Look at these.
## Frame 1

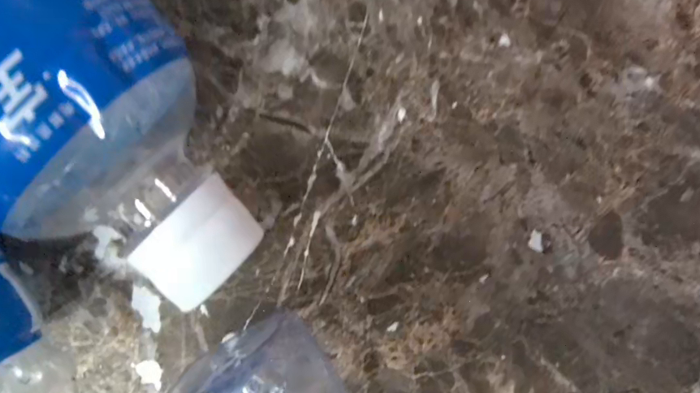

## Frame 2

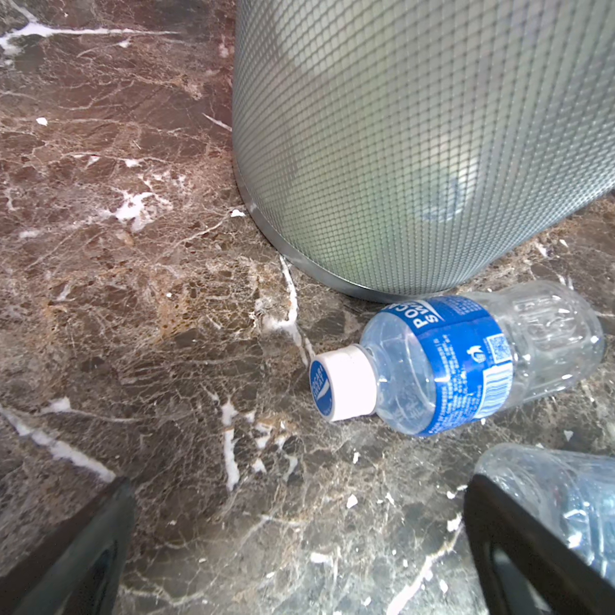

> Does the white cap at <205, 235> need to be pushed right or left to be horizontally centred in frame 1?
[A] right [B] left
[A]
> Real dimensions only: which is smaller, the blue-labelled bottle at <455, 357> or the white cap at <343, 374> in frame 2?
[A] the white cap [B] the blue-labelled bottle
[A]
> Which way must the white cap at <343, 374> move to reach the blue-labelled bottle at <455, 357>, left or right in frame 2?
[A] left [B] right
[B]
